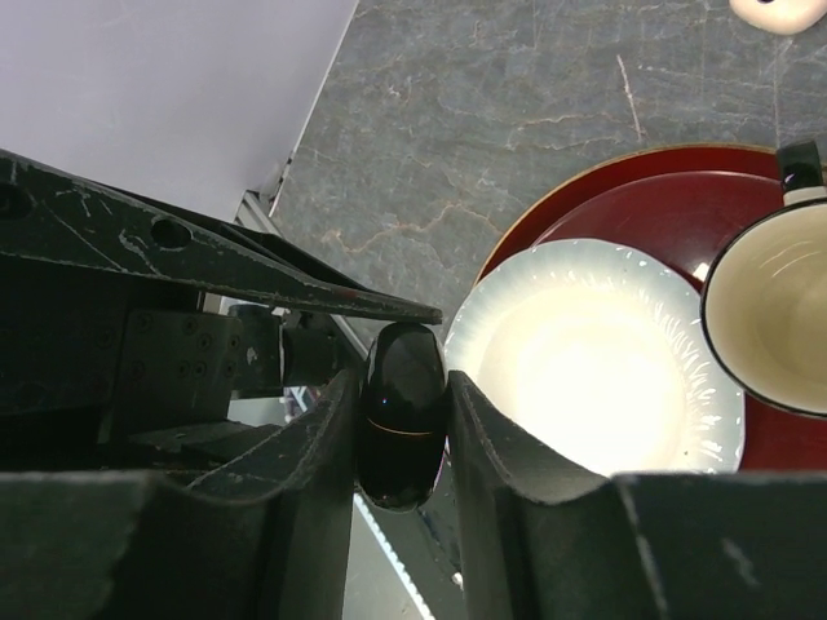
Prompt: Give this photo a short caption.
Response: Gripper holding a shiny black object near tableware

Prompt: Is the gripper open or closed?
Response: The gripper is closed around a glossy black object.

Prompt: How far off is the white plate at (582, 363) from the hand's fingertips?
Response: 23.2 cm

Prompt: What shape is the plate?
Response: The plate is round.

